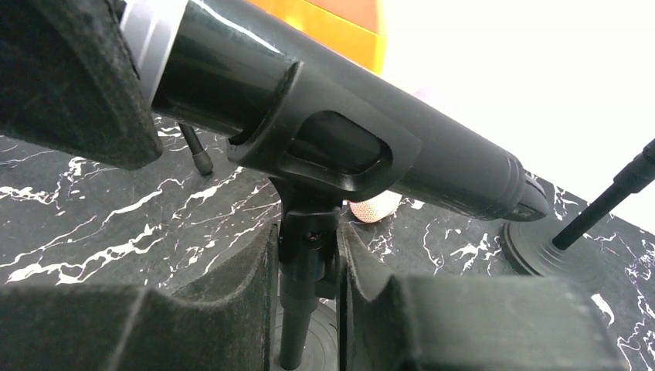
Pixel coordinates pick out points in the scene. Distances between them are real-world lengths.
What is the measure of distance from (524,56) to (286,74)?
0.50m

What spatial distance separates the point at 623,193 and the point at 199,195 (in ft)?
1.36

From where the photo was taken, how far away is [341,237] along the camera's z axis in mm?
119

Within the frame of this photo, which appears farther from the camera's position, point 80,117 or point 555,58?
point 555,58

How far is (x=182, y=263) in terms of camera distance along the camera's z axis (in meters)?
0.30

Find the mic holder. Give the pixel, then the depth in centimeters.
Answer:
[303, 262], 13.0 centimeters

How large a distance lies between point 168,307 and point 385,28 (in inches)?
12.15

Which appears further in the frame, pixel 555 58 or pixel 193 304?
pixel 555 58

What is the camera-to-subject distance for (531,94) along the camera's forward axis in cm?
47.0

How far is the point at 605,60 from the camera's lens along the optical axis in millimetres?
408

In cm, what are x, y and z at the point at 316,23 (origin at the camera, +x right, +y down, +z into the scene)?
(-1.2, -16.7, 33.7)

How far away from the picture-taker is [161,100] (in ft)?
0.23

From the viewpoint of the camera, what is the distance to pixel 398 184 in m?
0.11

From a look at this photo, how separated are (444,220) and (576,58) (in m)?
0.27

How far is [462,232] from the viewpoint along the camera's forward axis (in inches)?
15.32

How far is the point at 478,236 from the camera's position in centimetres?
38.8

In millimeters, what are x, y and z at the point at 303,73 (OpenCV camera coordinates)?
(-5, -26, 76)

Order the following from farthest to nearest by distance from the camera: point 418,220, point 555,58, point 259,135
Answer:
point 555,58, point 418,220, point 259,135
